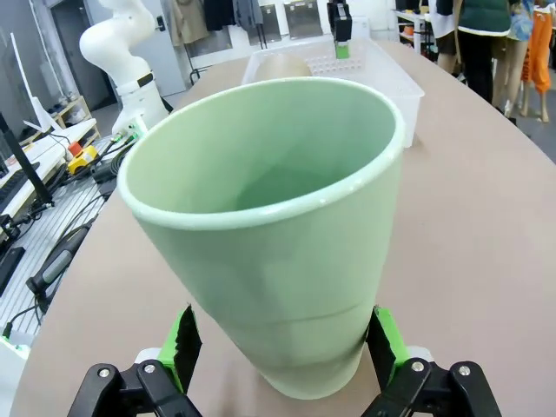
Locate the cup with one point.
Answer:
(279, 260)

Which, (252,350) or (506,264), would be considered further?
(506,264)

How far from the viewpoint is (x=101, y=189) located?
68.7 centimetres

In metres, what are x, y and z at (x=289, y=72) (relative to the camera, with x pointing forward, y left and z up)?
(0.381, -0.013, 0.193)

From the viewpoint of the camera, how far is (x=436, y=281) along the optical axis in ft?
0.700

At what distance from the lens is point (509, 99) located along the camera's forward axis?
1663 mm

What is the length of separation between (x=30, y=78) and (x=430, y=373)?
360.4 cm

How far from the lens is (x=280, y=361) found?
0.355ft

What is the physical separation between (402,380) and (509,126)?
0.448 m

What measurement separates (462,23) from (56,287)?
2026mm

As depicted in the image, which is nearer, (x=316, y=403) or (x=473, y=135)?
(x=316, y=403)

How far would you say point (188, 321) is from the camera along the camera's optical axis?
0.401ft

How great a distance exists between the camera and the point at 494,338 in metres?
0.168

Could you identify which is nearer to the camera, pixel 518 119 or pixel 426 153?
pixel 426 153

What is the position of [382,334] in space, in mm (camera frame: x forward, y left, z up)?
(110, -39, -43)

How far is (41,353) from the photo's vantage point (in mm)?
216

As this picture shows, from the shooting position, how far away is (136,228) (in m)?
0.328

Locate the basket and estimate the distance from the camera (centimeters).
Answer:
(382,75), 42.4 centimeters

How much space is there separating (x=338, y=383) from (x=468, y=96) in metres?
0.509
